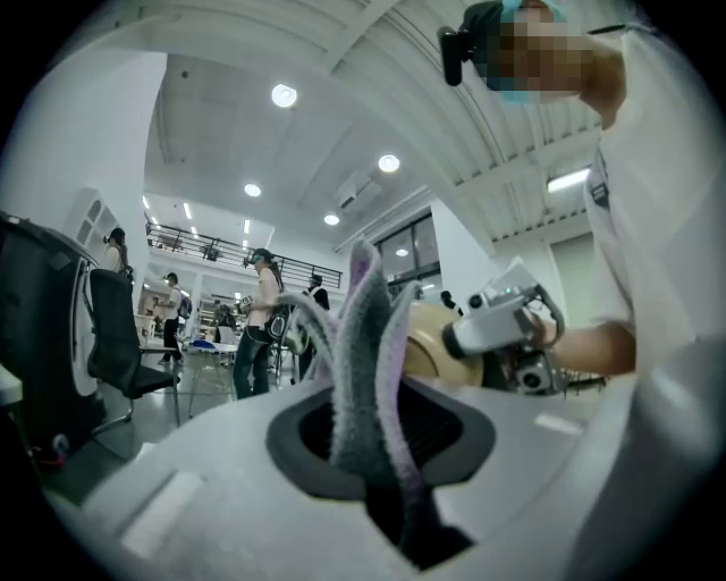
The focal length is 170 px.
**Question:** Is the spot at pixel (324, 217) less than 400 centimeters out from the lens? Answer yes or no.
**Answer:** no

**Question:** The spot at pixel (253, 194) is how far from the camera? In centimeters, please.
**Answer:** 451 centimeters

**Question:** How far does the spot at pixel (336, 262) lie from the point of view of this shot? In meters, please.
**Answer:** 7.53 meters

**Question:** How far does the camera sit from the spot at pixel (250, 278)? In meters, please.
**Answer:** 5.03 meters

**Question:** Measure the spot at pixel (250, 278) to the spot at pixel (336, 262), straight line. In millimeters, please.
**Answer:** 3616 millimeters

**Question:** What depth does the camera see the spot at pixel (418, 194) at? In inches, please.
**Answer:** 188 inches

